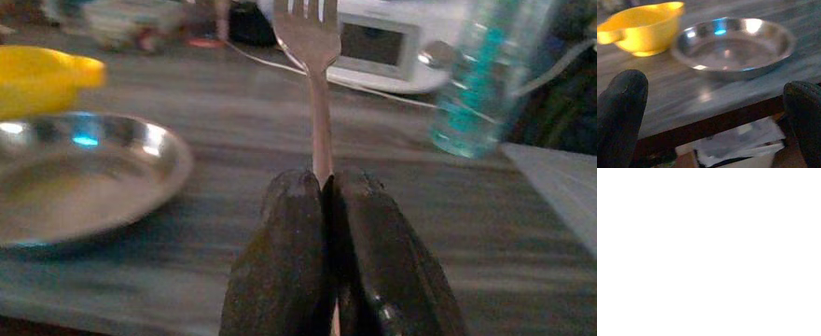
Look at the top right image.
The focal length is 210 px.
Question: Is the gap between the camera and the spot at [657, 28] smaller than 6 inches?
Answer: No

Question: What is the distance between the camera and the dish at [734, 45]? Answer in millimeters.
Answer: 319 millimeters or so.

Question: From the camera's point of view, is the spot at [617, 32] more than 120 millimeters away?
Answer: Yes

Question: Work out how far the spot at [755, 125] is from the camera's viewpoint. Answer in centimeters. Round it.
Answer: Roughly 78 centimeters from the viewpoint.

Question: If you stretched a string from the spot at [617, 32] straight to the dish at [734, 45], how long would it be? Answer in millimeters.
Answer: Best guess: 166 millimeters.

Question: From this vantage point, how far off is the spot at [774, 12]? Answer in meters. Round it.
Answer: I'd estimate 0.44 meters.

